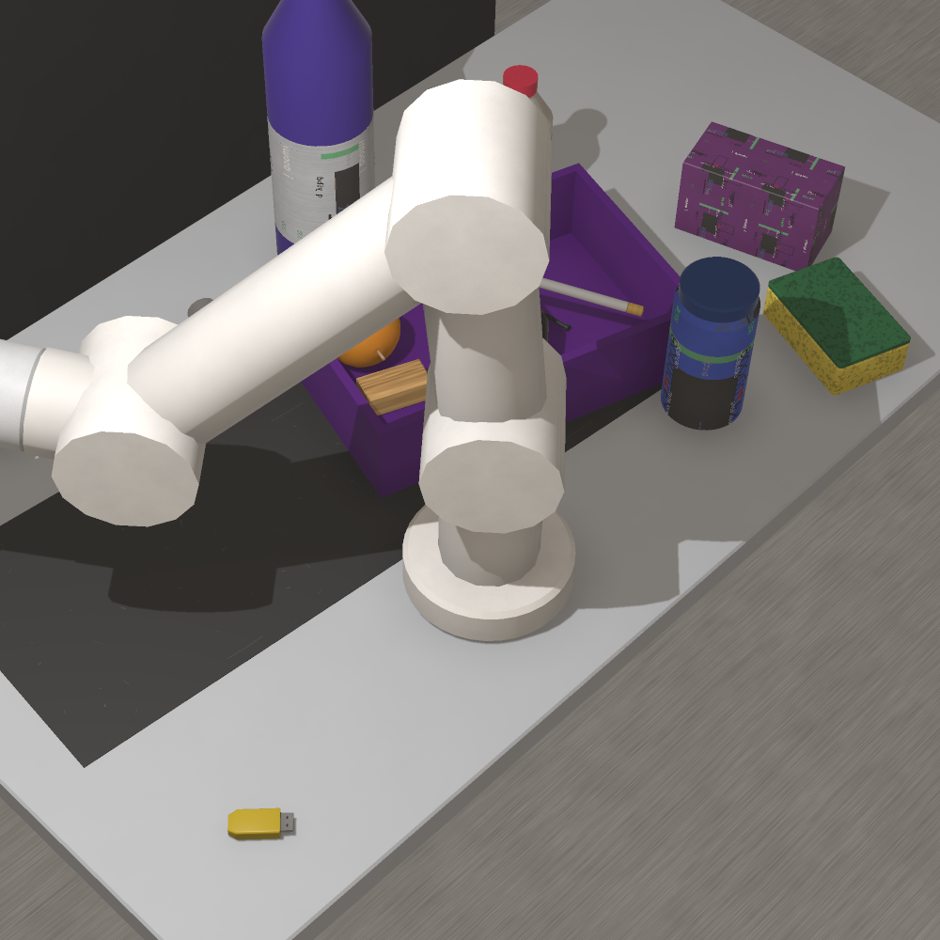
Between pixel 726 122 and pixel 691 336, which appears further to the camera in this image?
pixel 726 122

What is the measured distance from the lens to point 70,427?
1.358m

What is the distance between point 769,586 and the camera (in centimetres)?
231.5

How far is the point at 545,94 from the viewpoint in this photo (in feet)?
6.363

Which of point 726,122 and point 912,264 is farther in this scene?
point 726,122

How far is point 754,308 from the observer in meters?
1.571

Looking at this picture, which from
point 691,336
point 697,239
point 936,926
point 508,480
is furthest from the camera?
point 936,926

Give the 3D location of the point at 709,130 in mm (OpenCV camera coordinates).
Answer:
(212, -301, 1789)

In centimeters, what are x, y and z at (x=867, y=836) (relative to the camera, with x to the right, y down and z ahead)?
(41.4, 38.1, 210.3)

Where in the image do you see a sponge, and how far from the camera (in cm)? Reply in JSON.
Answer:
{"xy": [836, 325], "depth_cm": 168.7}

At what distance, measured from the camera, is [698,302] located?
1.558 metres

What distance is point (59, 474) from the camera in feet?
4.500

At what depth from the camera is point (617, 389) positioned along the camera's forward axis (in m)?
1.666

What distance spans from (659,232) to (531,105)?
0.559 meters

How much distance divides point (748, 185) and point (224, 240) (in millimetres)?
464

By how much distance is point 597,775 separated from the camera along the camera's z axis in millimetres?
2144

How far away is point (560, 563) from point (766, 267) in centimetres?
41.4

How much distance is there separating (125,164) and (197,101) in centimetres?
10.0

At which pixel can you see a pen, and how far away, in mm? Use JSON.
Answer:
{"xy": [591, 297], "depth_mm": 1678}
